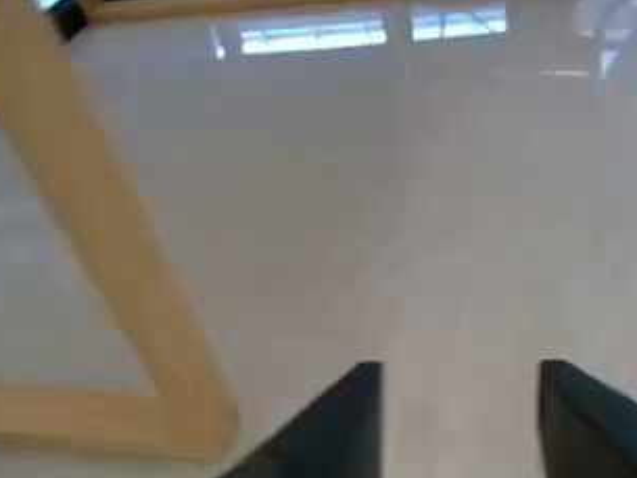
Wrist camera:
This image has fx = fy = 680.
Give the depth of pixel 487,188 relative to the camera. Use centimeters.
around 30.1 centimeters
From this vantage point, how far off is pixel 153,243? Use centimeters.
around 18.2 centimeters
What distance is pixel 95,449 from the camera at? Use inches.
around 9.1 inches
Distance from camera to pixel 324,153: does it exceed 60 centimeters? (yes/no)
no
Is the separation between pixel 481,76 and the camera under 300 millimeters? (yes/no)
no
